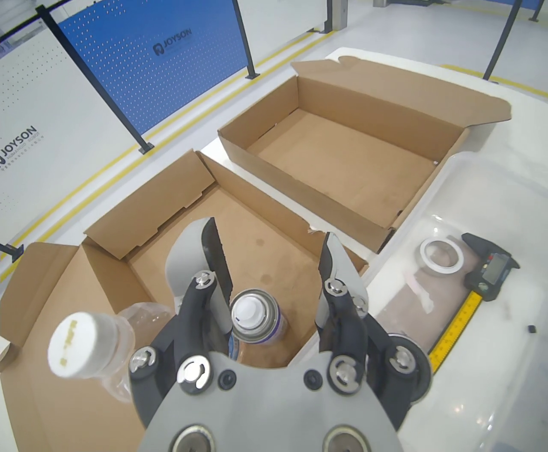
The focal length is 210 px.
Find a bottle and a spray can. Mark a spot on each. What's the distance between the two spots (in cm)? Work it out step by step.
Bottle: pixel (88, 344), depth ≈ 8.6 cm
Spray can: pixel (259, 320), depth ≈ 15.7 cm
Gap in the image plane ≈ 7.5 cm
Depth gap = 15.7 − 8.6 = 7.1 cm
Distance = √(gap in the image plane² + depth gap²) = √(7.5² + 7.1²) = 10.3 cm
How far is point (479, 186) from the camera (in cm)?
21.5
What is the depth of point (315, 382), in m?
0.060
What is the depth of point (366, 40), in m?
2.221
